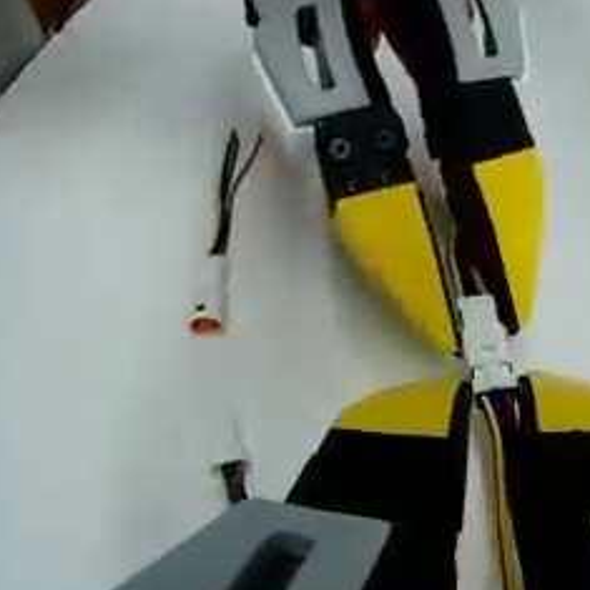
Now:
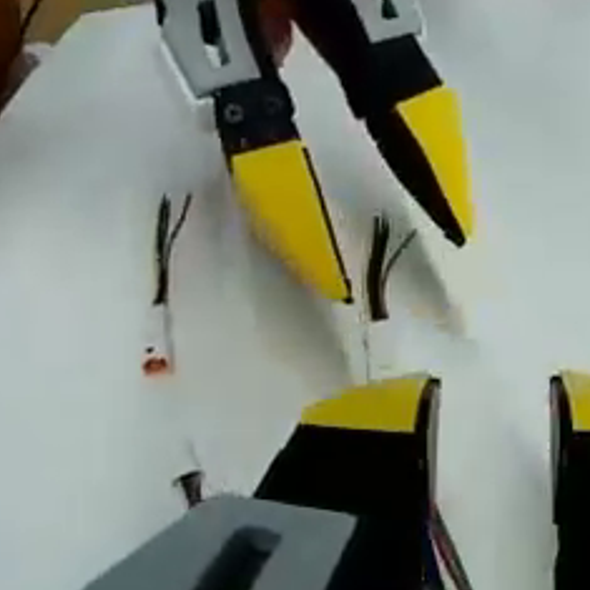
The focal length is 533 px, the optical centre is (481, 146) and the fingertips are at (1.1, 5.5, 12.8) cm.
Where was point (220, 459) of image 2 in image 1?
[269, 433]
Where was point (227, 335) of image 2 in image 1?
[293, 298]
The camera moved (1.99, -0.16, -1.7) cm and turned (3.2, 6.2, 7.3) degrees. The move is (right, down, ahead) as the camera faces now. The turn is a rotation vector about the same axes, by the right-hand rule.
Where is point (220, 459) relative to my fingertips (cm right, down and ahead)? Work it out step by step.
Match in image 1: (269, 433)
Lens distortion: too large to triangulate
Depth ≈ 12.4 cm
Right of the camera ≈ -7.8 cm
Down from the camera ≈ 9.3 cm
From the fingertips = (right, down, depth) − fingertips = (-7.8, 9.3, 12.4) − (1.1, 5.5, 12.8) = (-8.9, 3.8, -0.4) cm
Would closing now pinch that exact spot? no
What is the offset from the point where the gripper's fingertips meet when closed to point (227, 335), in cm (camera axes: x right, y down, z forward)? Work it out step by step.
Match in image 1: (293, 298)
Lens distortion: too large to triangulate
Depth ≈ 16.6 cm
Right of the camera ≈ -9.1 cm
Down from the camera ≈ 6.7 cm
From the fingertips = (right, down, depth) − fingertips = (-9.1, 6.7, 16.6) − (1.1, 5.5, 12.8) = (-10.2, 1.2, 3.8) cm
Would closing now pinch that exact spot? no
